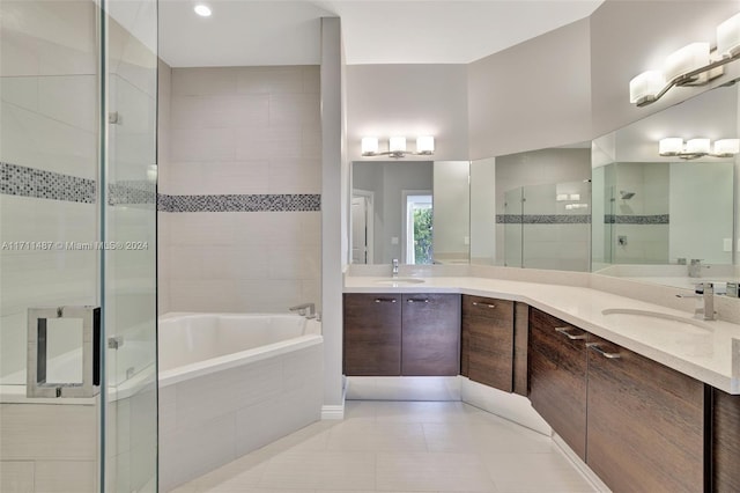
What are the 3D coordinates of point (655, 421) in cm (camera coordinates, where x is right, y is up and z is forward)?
(93, -57, 122)

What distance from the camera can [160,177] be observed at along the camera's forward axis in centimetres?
303

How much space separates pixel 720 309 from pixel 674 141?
0.81 meters

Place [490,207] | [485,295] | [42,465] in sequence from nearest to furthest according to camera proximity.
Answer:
1. [42,465]
2. [485,295]
3. [490,207]

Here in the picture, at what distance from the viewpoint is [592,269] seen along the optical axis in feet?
8.25

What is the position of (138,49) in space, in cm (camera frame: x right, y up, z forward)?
(-73, 62, 117)

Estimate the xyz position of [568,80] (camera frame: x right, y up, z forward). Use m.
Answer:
(1.39, 1.16, 2.63)

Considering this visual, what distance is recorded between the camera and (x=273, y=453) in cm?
207

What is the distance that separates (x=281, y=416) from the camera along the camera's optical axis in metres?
2.23

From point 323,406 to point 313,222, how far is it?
142 centimetres

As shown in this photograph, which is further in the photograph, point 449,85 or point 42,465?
point 449,85

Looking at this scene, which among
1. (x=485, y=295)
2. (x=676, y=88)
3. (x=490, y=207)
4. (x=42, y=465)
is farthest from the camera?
(x=490, y=207)

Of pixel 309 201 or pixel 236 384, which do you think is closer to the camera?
pixel 236 384

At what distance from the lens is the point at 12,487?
122cm

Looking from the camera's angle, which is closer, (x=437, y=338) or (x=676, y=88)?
(x=676, y=88)

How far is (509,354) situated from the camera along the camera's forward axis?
233 centimetres

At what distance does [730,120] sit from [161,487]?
2.96m

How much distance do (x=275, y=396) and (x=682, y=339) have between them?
196cm

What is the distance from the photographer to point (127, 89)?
111 centimetres

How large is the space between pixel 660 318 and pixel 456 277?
5.08 ft

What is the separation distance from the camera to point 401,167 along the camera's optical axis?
3.16 m

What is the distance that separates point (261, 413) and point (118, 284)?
54.8 inches

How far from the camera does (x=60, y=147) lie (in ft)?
4.15
